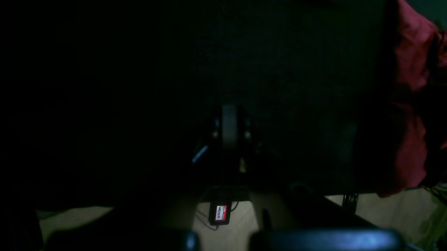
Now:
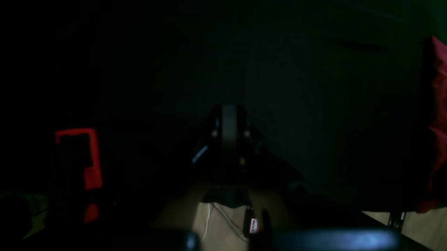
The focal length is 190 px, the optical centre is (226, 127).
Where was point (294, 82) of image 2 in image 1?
[234, 38]
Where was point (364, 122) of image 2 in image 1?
[322, 94]
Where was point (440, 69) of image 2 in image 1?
[406, 33]
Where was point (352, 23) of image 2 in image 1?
out of view
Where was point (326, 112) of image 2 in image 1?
[276, 81]
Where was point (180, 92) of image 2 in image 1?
[56, 45]
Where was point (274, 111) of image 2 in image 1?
[207, 77]
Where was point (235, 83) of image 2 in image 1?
[147, 34]
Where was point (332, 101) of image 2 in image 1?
[284, 67]
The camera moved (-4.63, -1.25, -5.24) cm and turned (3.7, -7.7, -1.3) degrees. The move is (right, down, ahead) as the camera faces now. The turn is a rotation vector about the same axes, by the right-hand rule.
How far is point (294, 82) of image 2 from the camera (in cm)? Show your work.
Match in image 1: (234, 38)
Lens distortion: small
Without the rotation = (234, 38) rotated by (-3.7, 7.7, 1.3) degrees = (261, 52)
Parallax in x = 261 - 294 = -33 px
Pixels from centre = 261 - 226 = 35 px
Depth = (focal length · move right - pixels from centre · move ahead) / parallax = (190 · (-4.63) - 35 · (-5.24)) / (-33) = (-879.7 - (-183.4)) / (-33) = -696.3 / (-33) = 21.1 cm
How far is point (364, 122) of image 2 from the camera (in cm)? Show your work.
Match in image 1: (322, 94)
Lens distortion: small
Without the rotation = (322, 94) rotated by (-3.7, 7.7, 1.3) degrees = (356, 107)
Parallax in y = 107 - 122 = -15 px
Pixels from centre = 107 - 127 = -20 px
Depth = (focal length · move down - pixels from centre · move ahead) / parallax = (190 · (-1.25) - (-20) · (-5.24)) / (-15) = (-237.5 - 104.8) / (-15) = -342.3 / (-15) = 22.8 cm
